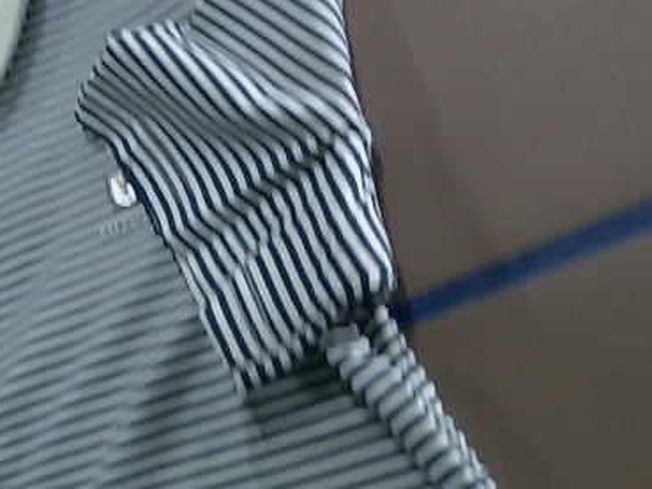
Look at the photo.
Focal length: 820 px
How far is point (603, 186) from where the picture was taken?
26.3 cm.

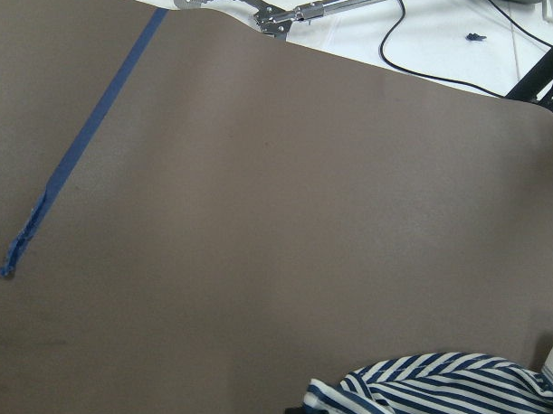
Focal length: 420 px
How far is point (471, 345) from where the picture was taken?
25.4 cm.

